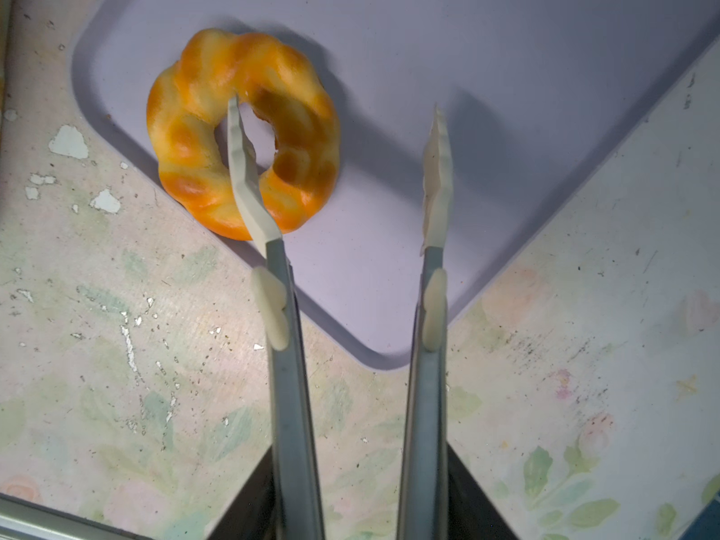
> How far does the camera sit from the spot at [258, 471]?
0.08 meters
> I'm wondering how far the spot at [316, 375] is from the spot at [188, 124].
0.17 meters
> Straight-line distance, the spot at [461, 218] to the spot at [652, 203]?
0.15 meters
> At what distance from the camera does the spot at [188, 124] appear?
0.16 meters
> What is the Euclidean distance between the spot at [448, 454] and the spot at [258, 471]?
0.05 meters
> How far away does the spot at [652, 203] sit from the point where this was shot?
0.24 meters
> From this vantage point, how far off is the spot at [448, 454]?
0.08 meters
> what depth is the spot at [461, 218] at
0.22 meters
